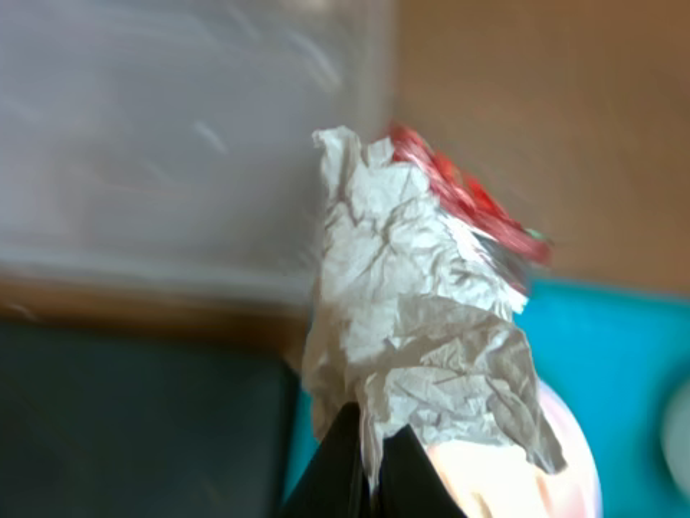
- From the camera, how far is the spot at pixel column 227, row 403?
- 31.2 centimeters
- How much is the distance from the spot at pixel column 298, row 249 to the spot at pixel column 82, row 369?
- 15.8 centimeters
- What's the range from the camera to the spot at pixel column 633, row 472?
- 32.3 centimeters
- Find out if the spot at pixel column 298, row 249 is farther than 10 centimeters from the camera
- Yes
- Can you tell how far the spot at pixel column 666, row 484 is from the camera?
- 32.4 centimeters
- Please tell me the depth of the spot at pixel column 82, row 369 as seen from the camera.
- 31.0 centimeters
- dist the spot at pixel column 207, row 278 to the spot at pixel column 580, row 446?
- 27.5 centimeters
